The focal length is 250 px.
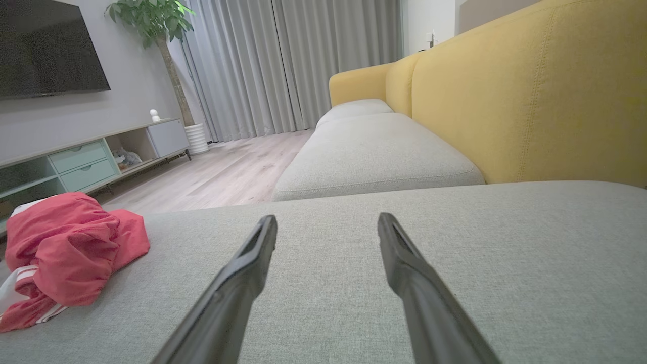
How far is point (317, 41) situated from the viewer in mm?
3257

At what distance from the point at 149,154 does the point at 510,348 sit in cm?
306.9

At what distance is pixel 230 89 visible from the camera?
11.946ft

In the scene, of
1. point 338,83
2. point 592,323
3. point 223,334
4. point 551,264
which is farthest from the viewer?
point 338,83

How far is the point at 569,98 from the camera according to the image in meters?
0.45

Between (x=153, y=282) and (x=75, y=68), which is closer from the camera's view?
(x=153, y=282)

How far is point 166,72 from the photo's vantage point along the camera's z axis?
3.13 m

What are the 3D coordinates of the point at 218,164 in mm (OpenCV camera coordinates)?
(-1089, -404, 2571)

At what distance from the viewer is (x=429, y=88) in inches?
43.19

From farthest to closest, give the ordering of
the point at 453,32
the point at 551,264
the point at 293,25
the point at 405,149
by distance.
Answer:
the point at 293,25
the point at 453,32
the point at 405,149
the point at 551,264

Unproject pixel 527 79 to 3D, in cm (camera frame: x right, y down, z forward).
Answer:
(40.1, -24.4, 47.6)

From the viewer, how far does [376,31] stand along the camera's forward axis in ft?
10.33

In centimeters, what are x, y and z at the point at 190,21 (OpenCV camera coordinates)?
(-176.1, -240.4, 320.6)

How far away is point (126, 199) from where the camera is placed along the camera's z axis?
6.544 feet

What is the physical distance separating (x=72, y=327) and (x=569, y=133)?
84.0 centimetres

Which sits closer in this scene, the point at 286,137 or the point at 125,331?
the point at 125,331

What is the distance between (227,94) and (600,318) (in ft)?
13.84

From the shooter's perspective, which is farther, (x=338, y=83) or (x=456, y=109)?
(x=338, y=83)

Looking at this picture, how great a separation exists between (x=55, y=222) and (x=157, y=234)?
0.14 metres

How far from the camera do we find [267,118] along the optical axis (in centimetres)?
377.7

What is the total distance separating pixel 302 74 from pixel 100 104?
2.33 metres

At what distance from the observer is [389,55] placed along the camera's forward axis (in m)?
3.25

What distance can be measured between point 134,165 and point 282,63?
2254 millimetres
